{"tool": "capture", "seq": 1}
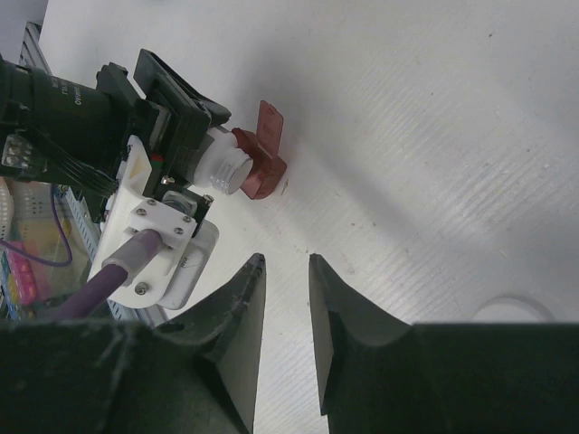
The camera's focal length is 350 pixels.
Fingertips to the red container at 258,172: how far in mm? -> 153 mm
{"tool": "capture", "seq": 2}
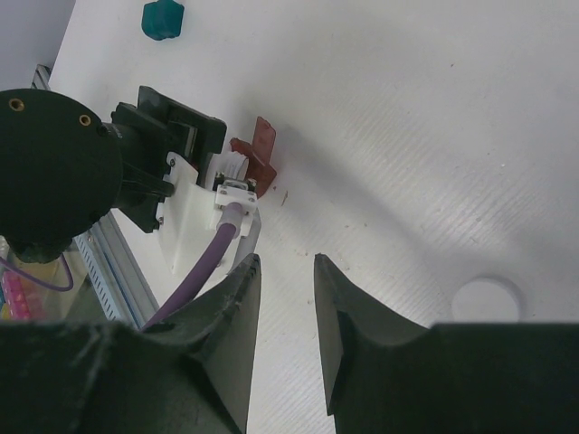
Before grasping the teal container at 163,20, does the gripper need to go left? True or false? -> true
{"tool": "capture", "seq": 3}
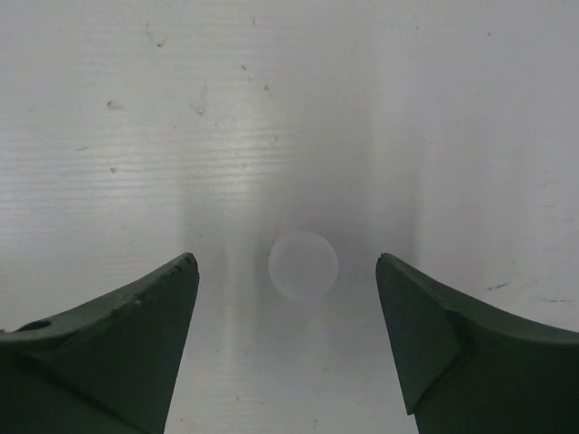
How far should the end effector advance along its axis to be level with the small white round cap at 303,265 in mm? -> 30 mm
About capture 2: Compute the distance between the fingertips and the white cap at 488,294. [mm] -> 157 mm
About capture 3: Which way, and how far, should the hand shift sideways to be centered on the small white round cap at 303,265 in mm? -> 9 mm right
